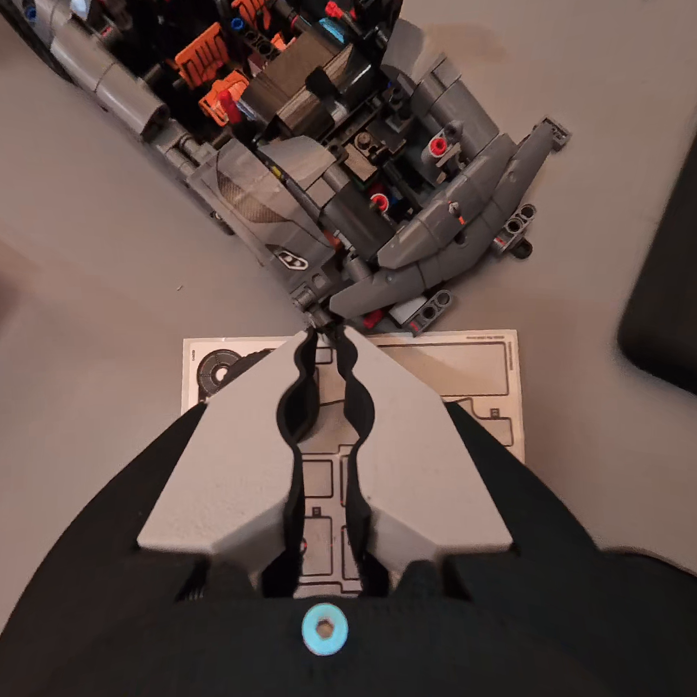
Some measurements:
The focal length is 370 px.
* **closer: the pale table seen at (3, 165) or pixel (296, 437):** Pixel (296, 437)
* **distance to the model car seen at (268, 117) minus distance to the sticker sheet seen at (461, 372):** -27 millimetres
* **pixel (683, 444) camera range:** 165 millimetres
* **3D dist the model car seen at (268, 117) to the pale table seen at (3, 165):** 151 millimetres
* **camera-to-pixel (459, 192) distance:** 142 millimetres
